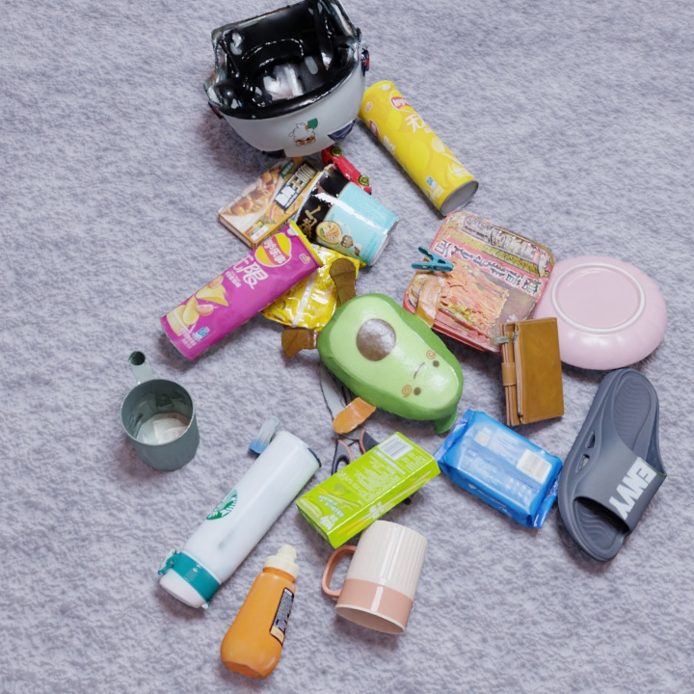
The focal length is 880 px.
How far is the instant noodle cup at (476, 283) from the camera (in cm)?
118.9
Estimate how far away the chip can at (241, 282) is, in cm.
112.0
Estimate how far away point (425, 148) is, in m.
1.252
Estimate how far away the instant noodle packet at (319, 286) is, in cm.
117.5
